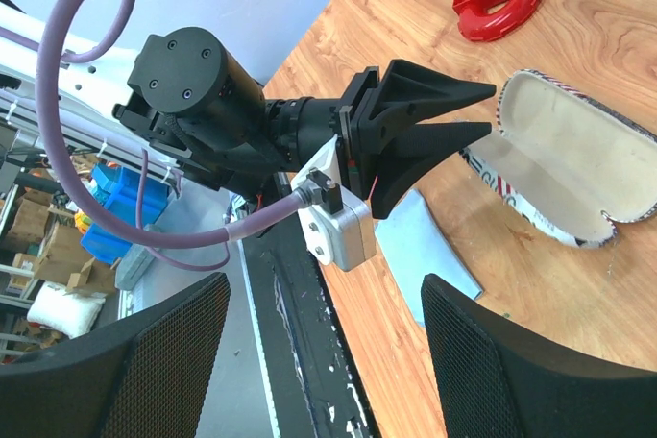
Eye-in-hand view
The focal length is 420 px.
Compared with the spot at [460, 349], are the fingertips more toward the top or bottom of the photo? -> top
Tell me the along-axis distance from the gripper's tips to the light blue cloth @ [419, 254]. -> around 0.163 meters
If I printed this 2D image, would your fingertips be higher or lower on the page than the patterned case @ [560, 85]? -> lower
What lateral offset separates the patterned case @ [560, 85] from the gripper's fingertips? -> right by 0.170 meters
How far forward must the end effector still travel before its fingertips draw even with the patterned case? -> around 0.198 meters
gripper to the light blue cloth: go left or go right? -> right
